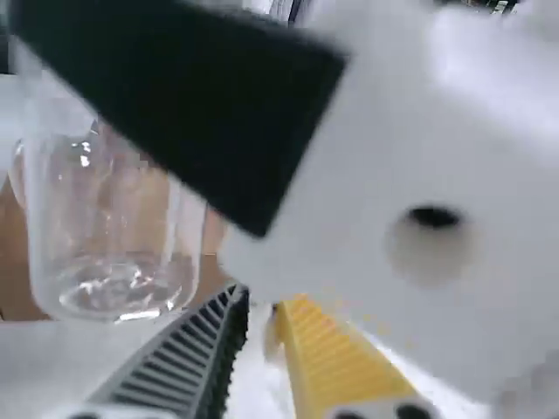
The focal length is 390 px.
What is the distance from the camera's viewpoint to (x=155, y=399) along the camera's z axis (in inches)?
3.08

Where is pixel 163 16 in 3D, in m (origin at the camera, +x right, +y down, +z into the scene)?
(-0.018, -0.030, 0.060)

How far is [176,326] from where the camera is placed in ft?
0.330

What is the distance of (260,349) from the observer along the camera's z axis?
0.222 meters

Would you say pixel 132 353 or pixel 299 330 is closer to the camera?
pixel 299 330

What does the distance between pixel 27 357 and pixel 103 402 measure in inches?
5.93

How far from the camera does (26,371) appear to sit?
0.186 m

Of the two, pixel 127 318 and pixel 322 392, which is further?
pixel 127 318

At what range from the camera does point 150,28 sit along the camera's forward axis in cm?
6.1

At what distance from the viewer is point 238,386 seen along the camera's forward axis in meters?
0.203

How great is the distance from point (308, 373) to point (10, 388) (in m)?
0.164

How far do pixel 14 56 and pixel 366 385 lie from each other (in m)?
0.420

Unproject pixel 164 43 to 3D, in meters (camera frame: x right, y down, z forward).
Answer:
(-0.018, -0.026, 0.061)

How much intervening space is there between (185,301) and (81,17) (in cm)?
18.5

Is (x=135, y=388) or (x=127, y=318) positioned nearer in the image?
(x=135, y=388)

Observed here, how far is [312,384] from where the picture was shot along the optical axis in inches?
3.33

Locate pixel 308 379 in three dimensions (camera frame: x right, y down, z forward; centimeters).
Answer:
(0.6, 3.7, 8.6)

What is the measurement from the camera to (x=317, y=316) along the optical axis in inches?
4.38

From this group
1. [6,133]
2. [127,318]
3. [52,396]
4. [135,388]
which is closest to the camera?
[135,388]

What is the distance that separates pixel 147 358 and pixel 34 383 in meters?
0.134

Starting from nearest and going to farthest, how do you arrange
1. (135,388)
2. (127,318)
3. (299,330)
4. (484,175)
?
1. (484,175)
2. (135,388)
3. (299,330)
4. (127,318)

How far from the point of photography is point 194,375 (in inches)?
3.37
